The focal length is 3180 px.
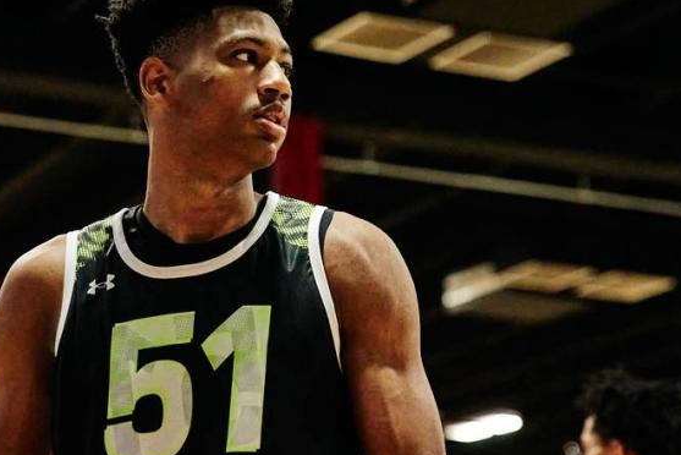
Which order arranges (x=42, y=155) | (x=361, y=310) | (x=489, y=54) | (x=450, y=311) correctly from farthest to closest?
(x=450, y=311), (x=42, y=155), (x=489, y=54), (x=361, y=310)

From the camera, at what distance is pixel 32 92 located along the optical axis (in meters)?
14.3

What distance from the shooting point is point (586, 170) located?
16.6m

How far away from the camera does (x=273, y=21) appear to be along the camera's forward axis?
4.70 m

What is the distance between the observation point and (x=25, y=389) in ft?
15.1

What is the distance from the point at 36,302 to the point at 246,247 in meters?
0.33

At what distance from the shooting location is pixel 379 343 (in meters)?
4.35

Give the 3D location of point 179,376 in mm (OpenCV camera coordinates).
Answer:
(-223, 205, 4400)

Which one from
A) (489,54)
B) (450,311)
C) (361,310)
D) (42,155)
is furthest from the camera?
(450,311)

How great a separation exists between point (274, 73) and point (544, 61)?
32.7ft

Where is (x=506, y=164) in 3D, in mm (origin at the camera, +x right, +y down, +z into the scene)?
(919, -348, 17591)

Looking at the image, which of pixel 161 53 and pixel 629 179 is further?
pixel 629 179

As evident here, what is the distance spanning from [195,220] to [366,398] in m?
0.47

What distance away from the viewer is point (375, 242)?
448 centimetres

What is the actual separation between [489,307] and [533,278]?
728 millimetres

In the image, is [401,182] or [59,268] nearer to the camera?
[59,268]

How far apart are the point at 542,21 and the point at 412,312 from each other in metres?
8.13

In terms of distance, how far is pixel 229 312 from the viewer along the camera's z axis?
14.6 feet

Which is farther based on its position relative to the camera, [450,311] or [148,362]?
[450,311]

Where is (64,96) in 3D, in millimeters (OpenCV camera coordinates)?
(-1252, -596, 14391)

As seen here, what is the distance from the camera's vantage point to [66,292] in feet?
15.2

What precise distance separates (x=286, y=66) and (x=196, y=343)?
1.55 feet

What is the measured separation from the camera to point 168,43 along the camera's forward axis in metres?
4.71
